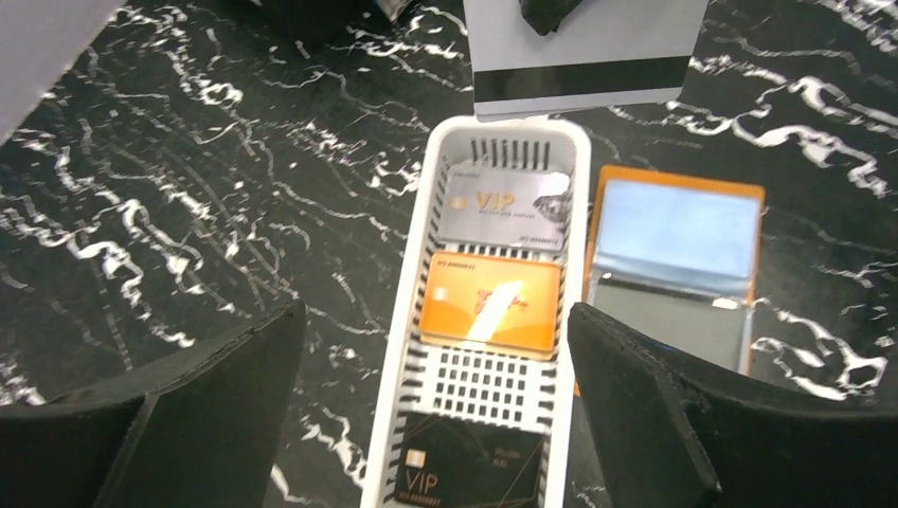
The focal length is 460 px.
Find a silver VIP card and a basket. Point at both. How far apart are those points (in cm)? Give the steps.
Silver VIP card: pixel (506, 205), depth ≈ 32.0 cm
Basket: pixel (522, 386), depth ≈ 29.6 cm
Offset across the image ≈ 12.0 cm
Depth offset = 32.0 − 29.6 = 2.4 cm
Straight-line distance = √(offset across the image² + depth offset²) = √(12.0² + 2.4²) = 12.2 cm
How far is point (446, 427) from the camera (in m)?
0.286
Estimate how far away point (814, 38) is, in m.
0.330
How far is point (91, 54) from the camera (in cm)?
45.5
